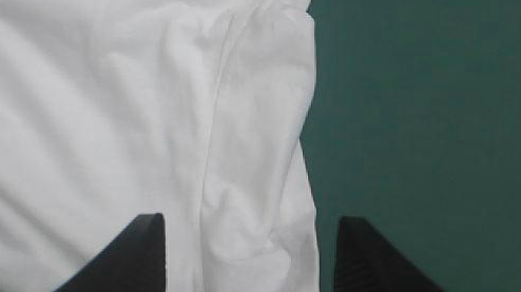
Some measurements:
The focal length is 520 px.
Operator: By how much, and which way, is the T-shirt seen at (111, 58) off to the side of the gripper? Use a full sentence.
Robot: Lining my fingers up with the T-shirt seen at (111, 58) takes a sideways move of 9.7cm left.
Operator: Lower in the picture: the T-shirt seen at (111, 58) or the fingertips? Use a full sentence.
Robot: In the picture, the fingertips appear lower than the T-shirt seen at (111, 58).
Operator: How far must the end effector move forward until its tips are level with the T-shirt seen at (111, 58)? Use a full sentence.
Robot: The axial distance from the jaws to the T-shirt seen at (111, 58) is 25.8cm.
